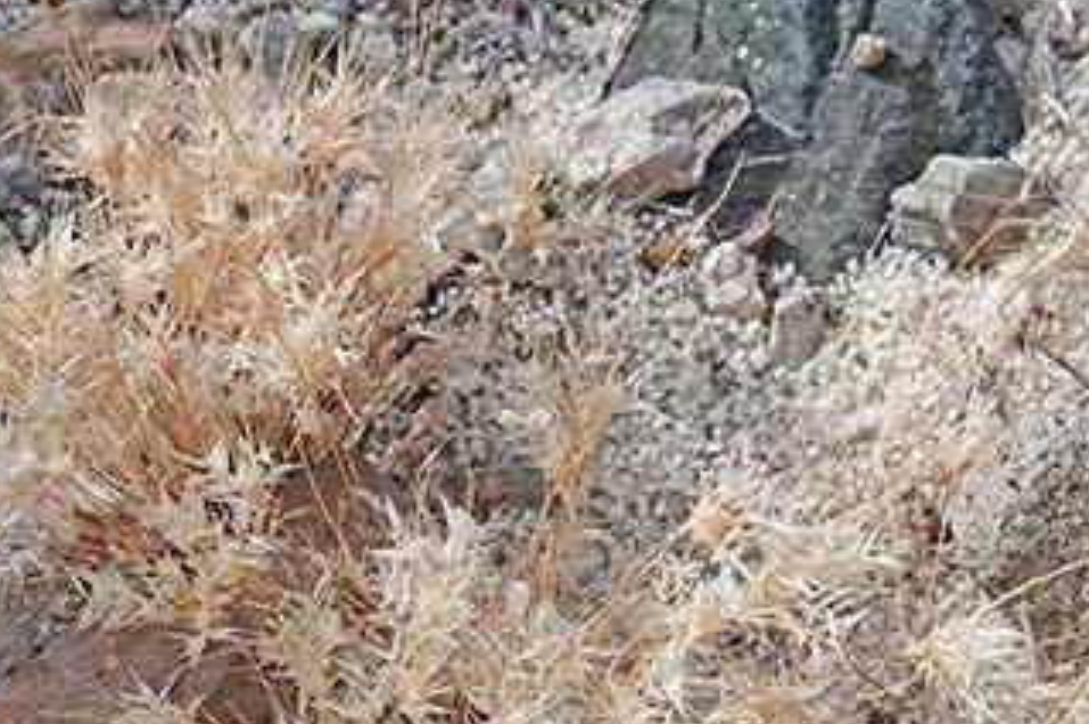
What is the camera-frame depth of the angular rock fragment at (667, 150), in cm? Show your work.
Opposite edges: (560, 159), (750, 106)
Physical size across the view ≈ 4.3 cm
Apparent size = √((750 - 560)² + (159 - 106)²) = 197 px
Focal length ≈ 1810 px
Depth = focal length · physical size / apparent size = 1810 · 4.3 / 197 = 39.5 cm
